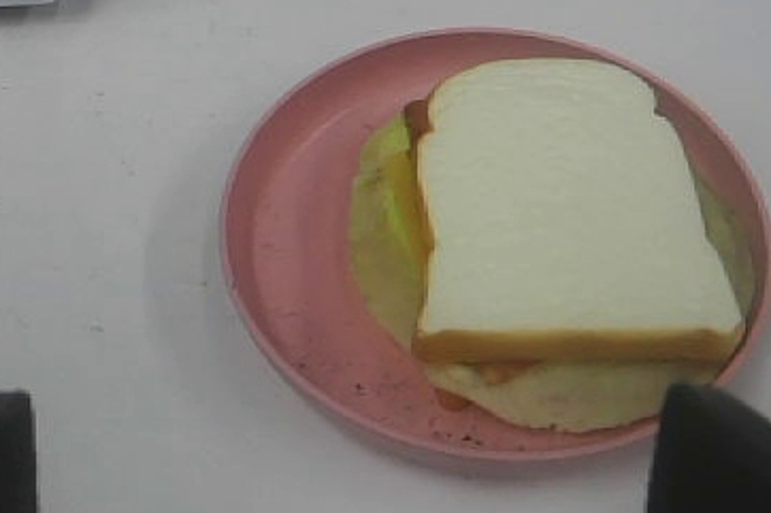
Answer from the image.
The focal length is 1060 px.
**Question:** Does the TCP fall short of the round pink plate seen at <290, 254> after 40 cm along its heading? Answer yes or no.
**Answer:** no

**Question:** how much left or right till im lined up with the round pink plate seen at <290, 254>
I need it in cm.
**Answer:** left by 1.5 cm

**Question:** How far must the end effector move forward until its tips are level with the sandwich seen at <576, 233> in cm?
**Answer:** ~24.0 cm

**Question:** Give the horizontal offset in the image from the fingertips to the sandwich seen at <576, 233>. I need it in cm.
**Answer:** right by 8.7 cm

